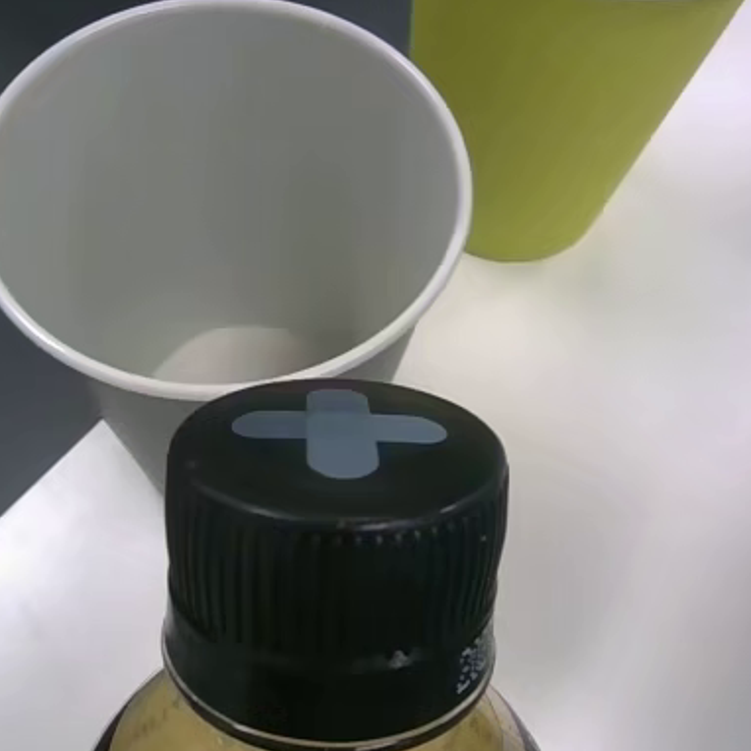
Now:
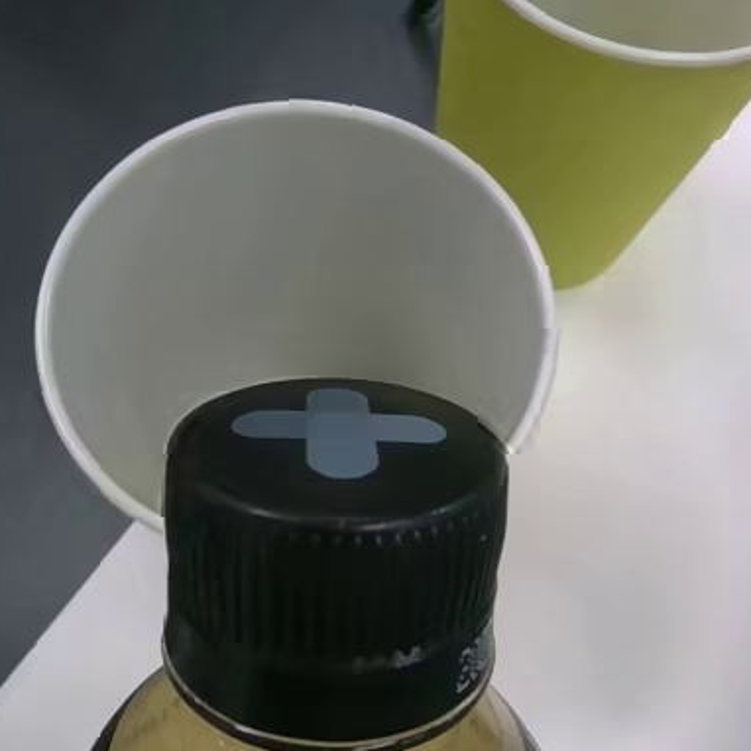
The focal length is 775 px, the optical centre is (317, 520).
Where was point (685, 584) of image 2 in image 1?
[623, 548]
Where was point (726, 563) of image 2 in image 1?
[666, 531]
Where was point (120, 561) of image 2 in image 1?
[60, 478]
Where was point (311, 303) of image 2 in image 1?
[265, 231]
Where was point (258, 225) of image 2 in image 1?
[210, 132]
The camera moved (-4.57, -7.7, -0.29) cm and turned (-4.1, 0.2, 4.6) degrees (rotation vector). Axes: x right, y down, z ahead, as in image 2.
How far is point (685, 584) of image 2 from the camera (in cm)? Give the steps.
In image 1: (623, 548)
Lens distortion: small
With the camera's turn undone = (623, 548) rotated by (4.1, -0.2, -4.6) degrees = (619, 468)
Disparity in y = 468 − 584 = -116 px
Pixels from centre = 468 − 520 = -52 px
Depth = (focal length × move down − pixels from centre × move ahead) / disparity = (775 × (-7.7) − (-52) × (-0.29)) / (-116) = (-5967.5 − 15.08) / (-116) = -5982.58 / (-116) = 51.6 cm
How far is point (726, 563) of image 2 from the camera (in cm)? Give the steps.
In image 1: (666, 531)
Lens distortion: small
With the camera's turn undone = (666, 531) rotated by (4.1, -0.2, -4.6) degrees = (661, 448)
Disparity in y = 448 − 563 = -115 px
Pixels from centre = 448 − 520 = -72 px
Depth = (focal length × move down − pixels from centre × move ahead) / disparity = (775 × (-7.7) − (-72) × (-0.29)) / (-115) = (-5967.5 − 20.88) / (-115) = -5988.38 / (-115) = 52.1 cm
